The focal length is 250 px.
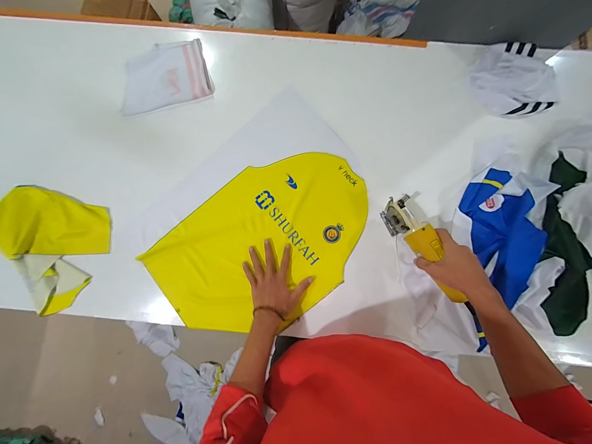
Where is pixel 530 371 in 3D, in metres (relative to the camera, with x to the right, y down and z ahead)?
(0.328, 0.210, 0.350)

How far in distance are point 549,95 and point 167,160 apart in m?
0.955

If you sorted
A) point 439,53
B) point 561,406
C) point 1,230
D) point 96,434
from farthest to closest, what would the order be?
point 96,434
point 439,53
point 1,230
point 561,406

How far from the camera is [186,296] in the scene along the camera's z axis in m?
0.574

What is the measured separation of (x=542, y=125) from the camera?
63.1 centimetres

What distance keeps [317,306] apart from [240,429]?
0.900ft

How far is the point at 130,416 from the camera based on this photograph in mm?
1282

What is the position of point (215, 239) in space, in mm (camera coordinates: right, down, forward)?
(-189, 42, 592)

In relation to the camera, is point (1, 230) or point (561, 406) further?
point (1, 230)

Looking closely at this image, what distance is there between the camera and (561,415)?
1.040 feet

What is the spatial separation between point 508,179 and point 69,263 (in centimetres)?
105.8

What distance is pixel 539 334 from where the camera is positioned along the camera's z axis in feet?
1.823

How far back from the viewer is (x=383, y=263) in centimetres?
58.1

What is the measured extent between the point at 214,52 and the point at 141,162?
0.351 meters

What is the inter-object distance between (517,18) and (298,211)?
686mm

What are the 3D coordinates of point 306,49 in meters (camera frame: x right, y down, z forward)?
(0.027, -0.454, 0.657)

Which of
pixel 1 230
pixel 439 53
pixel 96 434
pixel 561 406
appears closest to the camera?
pixel 561 406

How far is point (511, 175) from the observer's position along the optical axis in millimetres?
598

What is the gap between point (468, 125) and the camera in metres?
0.633

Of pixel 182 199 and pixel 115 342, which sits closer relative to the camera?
pixel 182 199

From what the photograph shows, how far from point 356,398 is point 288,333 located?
11.47 inches

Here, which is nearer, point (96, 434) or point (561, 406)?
point (561, 406)

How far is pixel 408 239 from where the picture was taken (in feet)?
1.743
